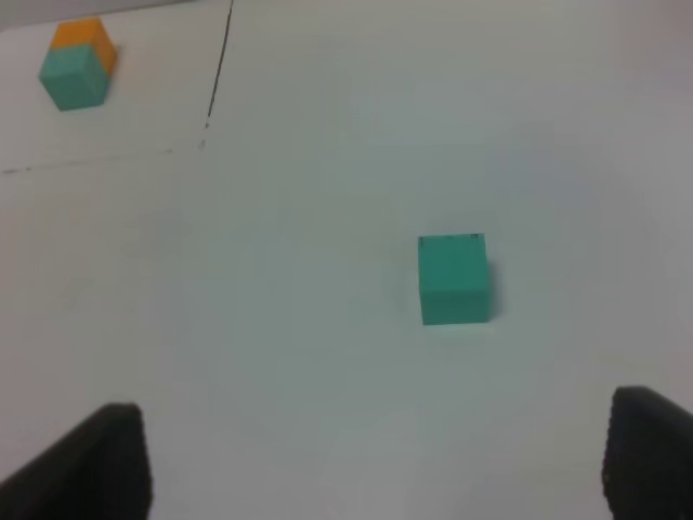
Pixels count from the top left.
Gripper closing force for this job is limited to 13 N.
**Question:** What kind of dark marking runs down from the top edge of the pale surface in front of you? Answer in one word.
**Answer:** Line

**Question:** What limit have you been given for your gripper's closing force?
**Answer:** My closing force is limited to 13 N for this job.

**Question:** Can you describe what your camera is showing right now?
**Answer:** I see a pale tabletop with a green block near the middle, an orange block and another green block together at the upper left, and two dark gripper fingers at the bottom corners.

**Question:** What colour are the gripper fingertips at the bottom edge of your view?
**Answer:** The gripper fingertips are black.

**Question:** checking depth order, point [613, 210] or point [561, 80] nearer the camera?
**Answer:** point [613, 210]

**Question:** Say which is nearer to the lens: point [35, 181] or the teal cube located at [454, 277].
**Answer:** teal cube located at [454, 277]

